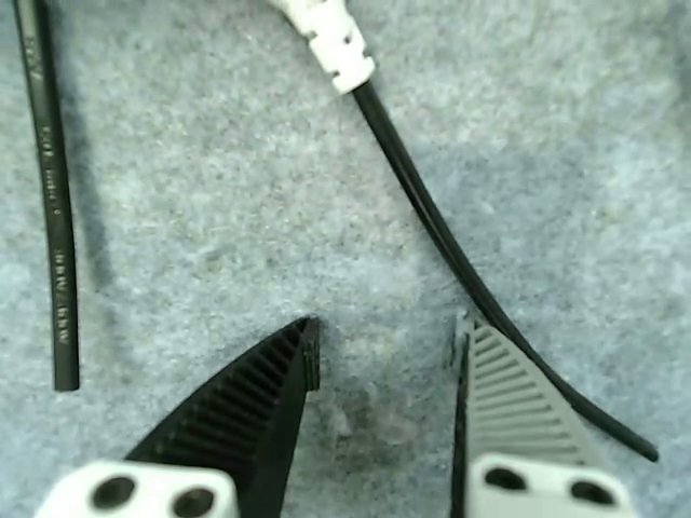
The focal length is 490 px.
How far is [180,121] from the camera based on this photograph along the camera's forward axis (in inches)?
4.04

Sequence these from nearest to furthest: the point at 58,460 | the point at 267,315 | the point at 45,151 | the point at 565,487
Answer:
the point at 565,487 → the point at 45,151 → the point at 267,315 → the point at 58,460

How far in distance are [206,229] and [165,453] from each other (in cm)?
5.0

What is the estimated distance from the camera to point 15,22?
96 millimetres

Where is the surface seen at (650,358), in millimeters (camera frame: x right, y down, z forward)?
(77, 25, 124)

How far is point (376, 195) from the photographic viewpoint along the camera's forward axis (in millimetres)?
108

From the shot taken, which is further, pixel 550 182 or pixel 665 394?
pixel 665 394

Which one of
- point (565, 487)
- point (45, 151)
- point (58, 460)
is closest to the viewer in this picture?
point (565, 487)

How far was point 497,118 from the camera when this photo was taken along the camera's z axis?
0.101m

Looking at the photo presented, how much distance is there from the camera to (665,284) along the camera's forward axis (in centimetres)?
11.6

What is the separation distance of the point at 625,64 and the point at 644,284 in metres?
0.051

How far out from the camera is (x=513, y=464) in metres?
0.077

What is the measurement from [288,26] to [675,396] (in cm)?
13.2

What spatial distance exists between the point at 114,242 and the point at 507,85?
0.093 meters

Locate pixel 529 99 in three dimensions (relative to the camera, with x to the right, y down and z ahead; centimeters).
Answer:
(3.7, -3.2, 9.9)

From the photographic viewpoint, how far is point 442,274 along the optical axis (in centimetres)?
11.6

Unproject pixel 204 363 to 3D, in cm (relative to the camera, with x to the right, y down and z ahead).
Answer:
(-3.7, 2.7, 12.7)

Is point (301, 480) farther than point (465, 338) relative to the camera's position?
Yes

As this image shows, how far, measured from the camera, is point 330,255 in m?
0.114

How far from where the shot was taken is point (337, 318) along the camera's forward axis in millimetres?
121

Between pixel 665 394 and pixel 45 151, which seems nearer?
pixel 45 151

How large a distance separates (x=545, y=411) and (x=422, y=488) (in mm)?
70

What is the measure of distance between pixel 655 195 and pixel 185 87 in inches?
4.05
